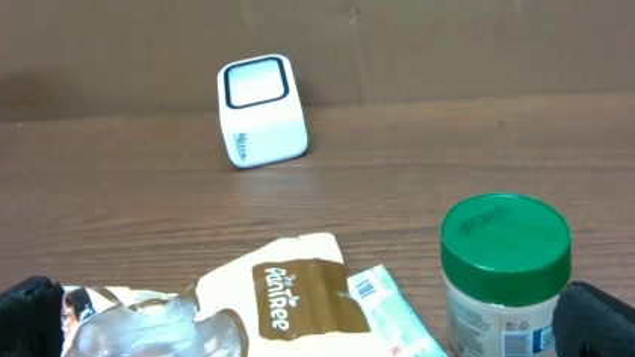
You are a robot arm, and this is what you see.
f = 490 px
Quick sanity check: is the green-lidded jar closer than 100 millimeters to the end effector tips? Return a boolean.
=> False
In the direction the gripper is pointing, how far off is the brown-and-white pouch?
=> 160 millimeters
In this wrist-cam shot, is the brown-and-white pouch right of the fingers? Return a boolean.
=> False
